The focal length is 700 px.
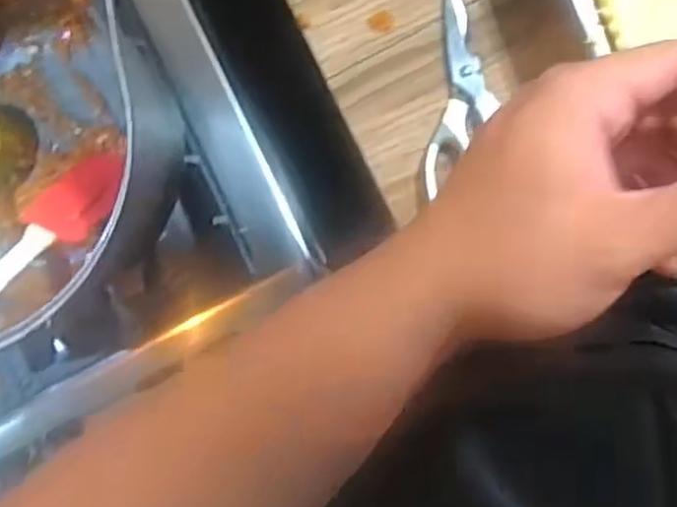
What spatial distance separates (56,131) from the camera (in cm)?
64.4

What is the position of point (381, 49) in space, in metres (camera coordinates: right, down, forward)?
(0.037, -0.163, 0.540)

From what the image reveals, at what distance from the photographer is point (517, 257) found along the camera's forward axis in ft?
0.758

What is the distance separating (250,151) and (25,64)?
20.9cm

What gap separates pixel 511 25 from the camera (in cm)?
51.0

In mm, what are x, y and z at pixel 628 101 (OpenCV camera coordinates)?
(107, -56, 239)

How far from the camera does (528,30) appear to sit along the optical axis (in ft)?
1.654

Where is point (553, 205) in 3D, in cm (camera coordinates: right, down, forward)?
(7.5, -1.7, 23.0)

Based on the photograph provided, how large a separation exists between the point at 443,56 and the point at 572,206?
0.330m

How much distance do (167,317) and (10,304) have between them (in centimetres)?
12.6

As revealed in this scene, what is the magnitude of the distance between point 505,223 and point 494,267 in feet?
0.051

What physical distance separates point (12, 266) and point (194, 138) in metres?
0.176

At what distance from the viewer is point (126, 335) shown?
67.5cm

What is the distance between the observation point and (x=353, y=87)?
543 mm

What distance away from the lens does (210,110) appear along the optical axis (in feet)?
2.096

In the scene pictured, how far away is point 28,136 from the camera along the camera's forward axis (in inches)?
25.15

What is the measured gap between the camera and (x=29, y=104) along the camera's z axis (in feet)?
2.126
